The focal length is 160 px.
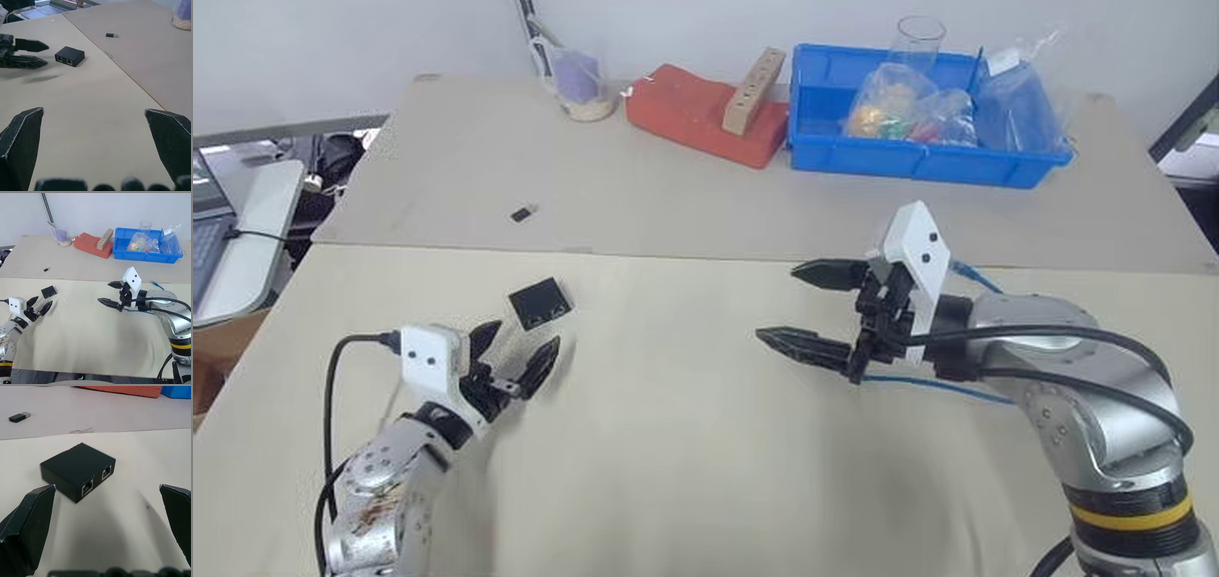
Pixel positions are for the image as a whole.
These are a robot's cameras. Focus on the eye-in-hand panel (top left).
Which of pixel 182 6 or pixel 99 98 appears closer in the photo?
pixel 99 98

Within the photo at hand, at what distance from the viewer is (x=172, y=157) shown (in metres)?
0.08

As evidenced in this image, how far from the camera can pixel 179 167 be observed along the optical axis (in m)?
0.07

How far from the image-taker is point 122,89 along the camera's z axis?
11.73 inches

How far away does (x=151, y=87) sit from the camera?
30.6 cm

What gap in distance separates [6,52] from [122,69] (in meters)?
0.24

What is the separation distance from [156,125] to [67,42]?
1.258 ft

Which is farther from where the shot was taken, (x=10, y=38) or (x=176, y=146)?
(x=10, y=38)

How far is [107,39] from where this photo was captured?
440 mm

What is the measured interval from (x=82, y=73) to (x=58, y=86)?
6.1cm

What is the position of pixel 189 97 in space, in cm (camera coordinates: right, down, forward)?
(16.5, 0.4, 29.0)

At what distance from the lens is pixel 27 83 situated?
298 millimetres

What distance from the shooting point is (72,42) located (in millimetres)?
423

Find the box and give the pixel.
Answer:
[69, 56]

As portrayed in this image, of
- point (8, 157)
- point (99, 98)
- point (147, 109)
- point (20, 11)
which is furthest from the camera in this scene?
point (20, 11)

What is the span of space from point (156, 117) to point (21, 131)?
0.07 m

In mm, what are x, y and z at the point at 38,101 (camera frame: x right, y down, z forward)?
(-99, 10, 267)

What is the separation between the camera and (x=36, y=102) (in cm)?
26.5
